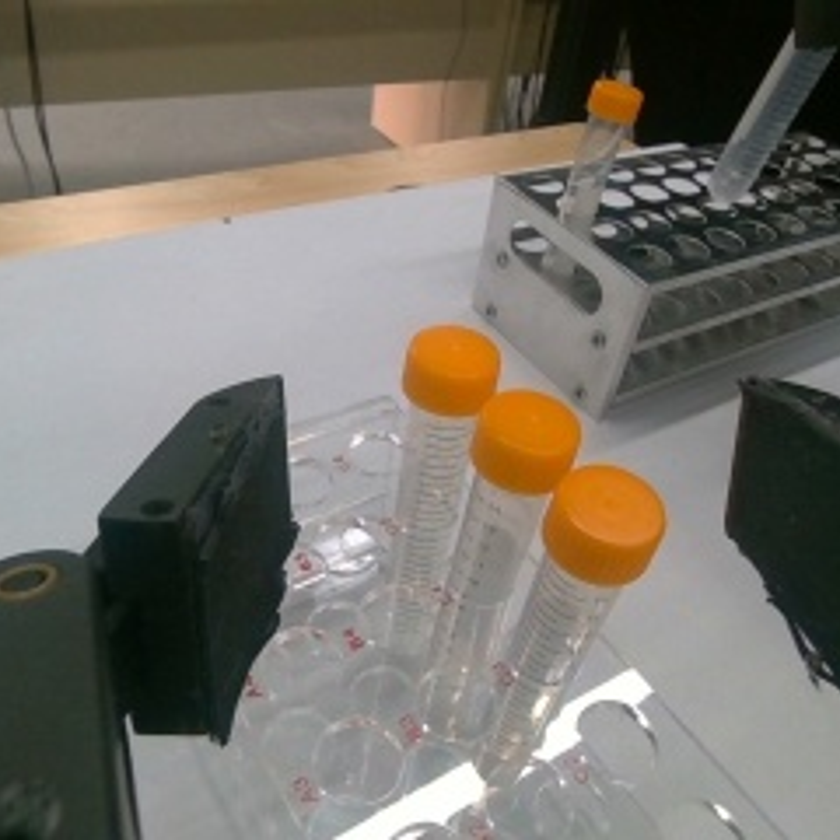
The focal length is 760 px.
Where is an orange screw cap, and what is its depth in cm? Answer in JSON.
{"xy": [453, 362], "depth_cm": 16.3}
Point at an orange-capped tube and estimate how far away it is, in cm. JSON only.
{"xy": [607, 512], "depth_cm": 13.6}
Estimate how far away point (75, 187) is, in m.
1.906
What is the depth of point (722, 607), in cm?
27.6
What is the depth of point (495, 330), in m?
0.393
